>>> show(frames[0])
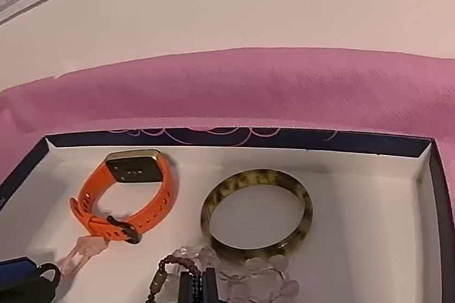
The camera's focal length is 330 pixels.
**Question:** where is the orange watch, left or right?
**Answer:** Left

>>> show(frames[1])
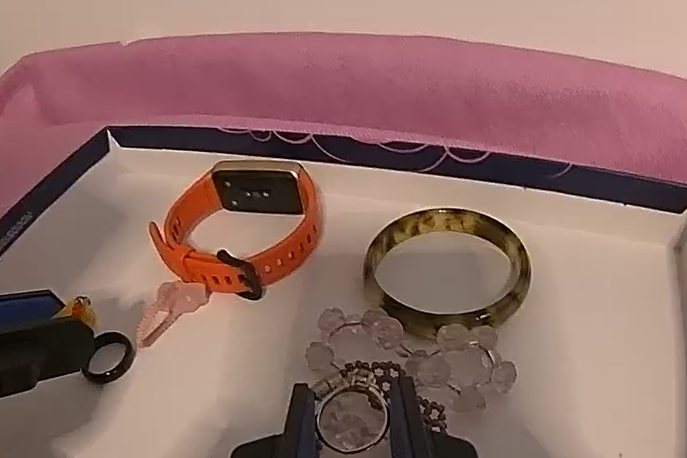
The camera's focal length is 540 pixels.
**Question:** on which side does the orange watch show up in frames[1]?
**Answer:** Left

